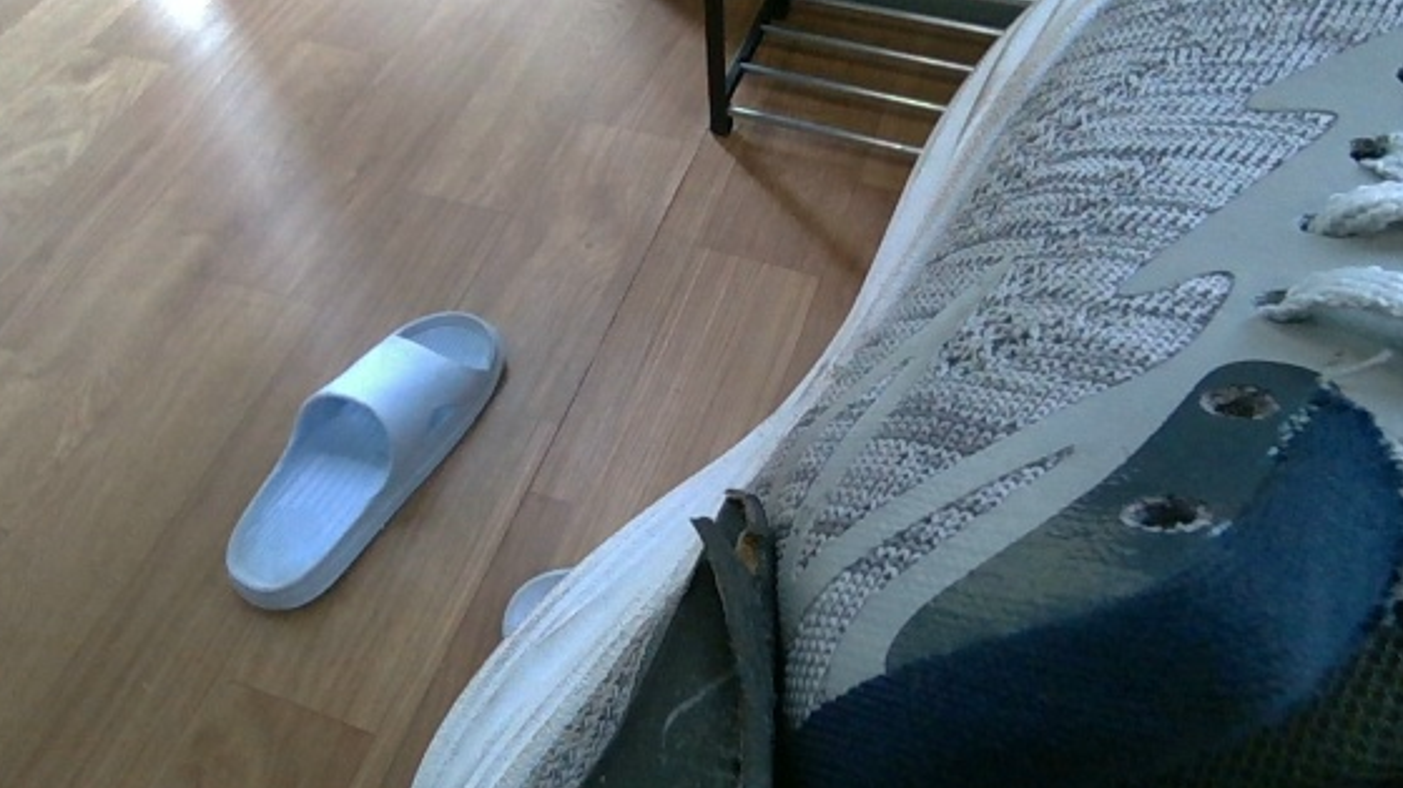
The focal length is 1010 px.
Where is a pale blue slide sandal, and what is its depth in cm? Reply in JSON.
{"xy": [380, 427], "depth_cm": 70.6}
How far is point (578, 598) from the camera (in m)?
0.129
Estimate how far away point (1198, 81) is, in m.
0.117
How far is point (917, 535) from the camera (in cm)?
7.6
